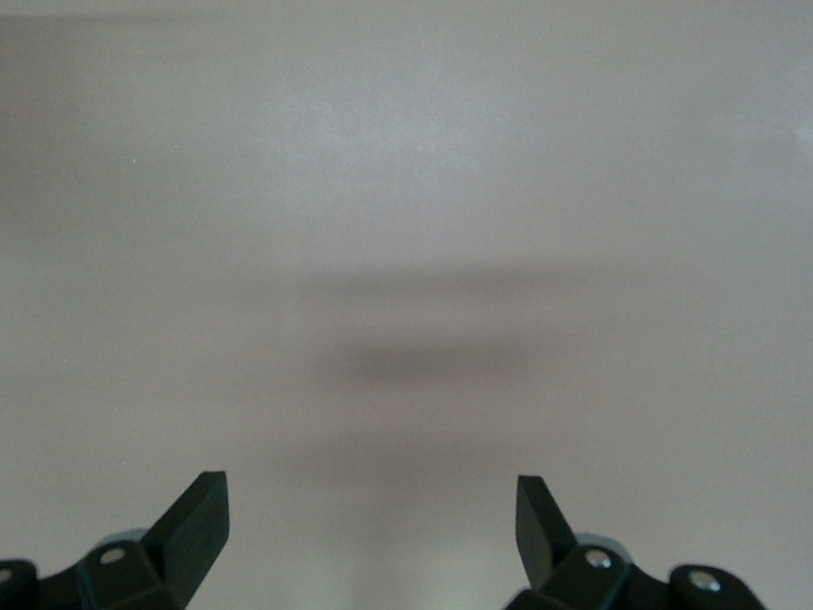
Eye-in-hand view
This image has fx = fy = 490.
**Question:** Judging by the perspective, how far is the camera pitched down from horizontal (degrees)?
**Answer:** About 78°.

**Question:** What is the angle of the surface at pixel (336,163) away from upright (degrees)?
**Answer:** About 90°.

